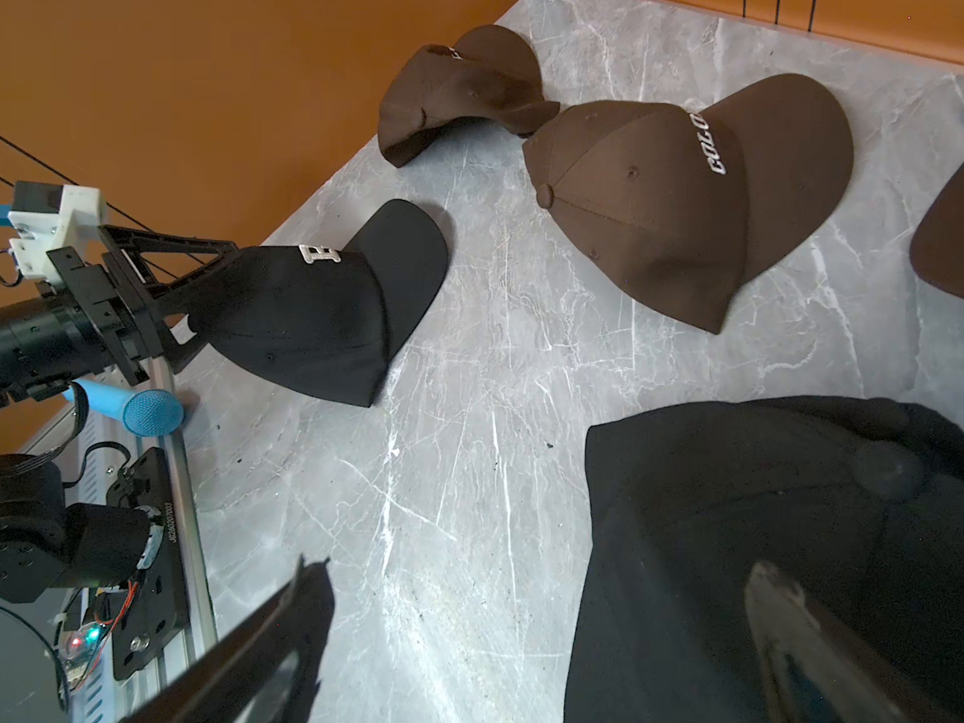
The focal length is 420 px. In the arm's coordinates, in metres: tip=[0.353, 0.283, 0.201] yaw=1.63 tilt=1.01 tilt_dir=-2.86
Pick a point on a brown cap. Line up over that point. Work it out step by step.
Brown cap: pixel (686, 197)
Spot straight below the gripper: (645, 595)
Error right in the image ≈ 0.059 m
Error up in the image ≈ 0.209 m
Image right, in the arm's axes = (cos(yaw), sin(yaw)) = (cos(1.63), sin(1.63)) = (-0.059, 0.998)
Image up, in the arm's axes = (-sin(yaw), cos(yaw)) = (-0.998, -0.059)
Move = error right * image right + error up * image up = 0.059 * (-0.059, 0.998) + 0.209 * (-0.998, -0.059) = (-0.212, 0.047) m
Goal = tip + move = (0.353, 0.283) + (-0.212, 0.047) = (0.141, 0.330) m
Distance to move = sqrt((-0.212)^2 + 0.047^2) = 0.217 m
Lined up before the move (within 0.02 m)? 0.217 >= 0.02, so no
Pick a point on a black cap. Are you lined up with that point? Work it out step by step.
Black cap: pixel (311, 314)
Spot straight below the gripper: (645, 595)
Error right in the image ≈ -0.268 m
Error up in the image ≈ 0.208 m
Image right, in the arm's axes = (cos(yaw), sin(yaw)) = (cos(1.63), sin(1.63)) = (-0.059, 0.998)
Image up, in the arm's axes = (-sin(yaw), cos(yaw)) = (-0.998, -0.059)
Move = error right * image right + error up * image up = -0.268 * (-0.059, 0.998) + 0.208 * (-0.998, -0.059) = (-0.192, -0.280) m
Goal = tip + move = (0.353, 0.283) + (-0.192, -0.280) = (0.161, 0.003) m
Distance to move = sqrt((-0.192)^2 + (-0.280)^2) = 0.340 m
Lined up (within 0.02 m)? 0.340 >= 0.02, so no
